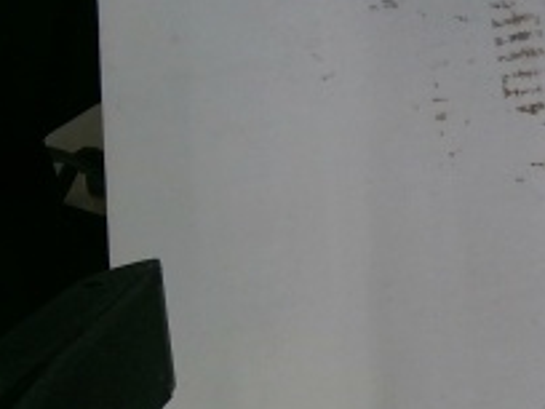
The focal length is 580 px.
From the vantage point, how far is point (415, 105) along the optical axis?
32.8cm

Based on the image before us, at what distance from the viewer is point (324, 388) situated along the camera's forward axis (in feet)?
0.980

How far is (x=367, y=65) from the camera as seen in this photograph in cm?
33.6

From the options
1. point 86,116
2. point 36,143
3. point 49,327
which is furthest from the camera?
point 86,116

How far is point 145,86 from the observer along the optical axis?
34.3cm

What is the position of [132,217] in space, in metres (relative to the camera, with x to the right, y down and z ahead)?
(-0.072, 0.008, 0.327)

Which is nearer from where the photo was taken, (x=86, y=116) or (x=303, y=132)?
(x=303, y=132)

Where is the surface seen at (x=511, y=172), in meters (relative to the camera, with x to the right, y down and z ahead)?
(0.136, -0.019, 0.315)

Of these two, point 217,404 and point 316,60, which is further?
point 316,60

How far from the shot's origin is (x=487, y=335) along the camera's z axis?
296 millimetres

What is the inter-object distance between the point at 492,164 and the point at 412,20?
9.8 centimetres

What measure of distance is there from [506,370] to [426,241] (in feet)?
0.270

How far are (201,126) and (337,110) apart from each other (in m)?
0.075

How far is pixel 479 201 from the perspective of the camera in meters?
0.313

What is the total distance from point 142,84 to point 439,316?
206 mm

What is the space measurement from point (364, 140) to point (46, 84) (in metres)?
0.320

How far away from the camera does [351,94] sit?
33.3cm

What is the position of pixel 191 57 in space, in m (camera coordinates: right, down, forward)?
(-0.043, -0.081, 0.345)

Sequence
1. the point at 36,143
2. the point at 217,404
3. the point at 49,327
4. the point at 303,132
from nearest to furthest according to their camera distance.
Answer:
1. the point at 49,327
2. the point at 217,404
3. the point at 303,132
4. the point at 36,143

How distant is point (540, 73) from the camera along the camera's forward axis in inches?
12.84

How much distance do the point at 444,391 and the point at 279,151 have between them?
0.521 ft

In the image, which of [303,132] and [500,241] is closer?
[500,241]

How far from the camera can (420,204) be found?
12.42 inches
